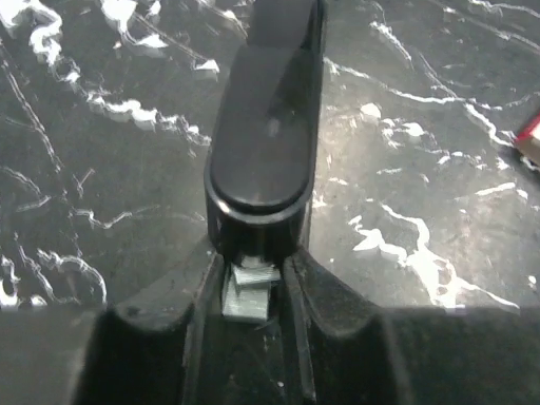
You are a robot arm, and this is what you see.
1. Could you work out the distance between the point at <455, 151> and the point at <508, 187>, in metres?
It comes to 0.028 m.
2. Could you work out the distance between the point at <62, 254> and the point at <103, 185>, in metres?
It comes to 0.037 m.
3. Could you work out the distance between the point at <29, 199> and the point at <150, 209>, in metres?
It comes to 0.060 m.
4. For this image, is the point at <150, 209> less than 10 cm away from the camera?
Nope
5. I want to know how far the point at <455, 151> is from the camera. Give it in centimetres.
Estimated at 19.3 cm.
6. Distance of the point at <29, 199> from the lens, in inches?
7.6 in.
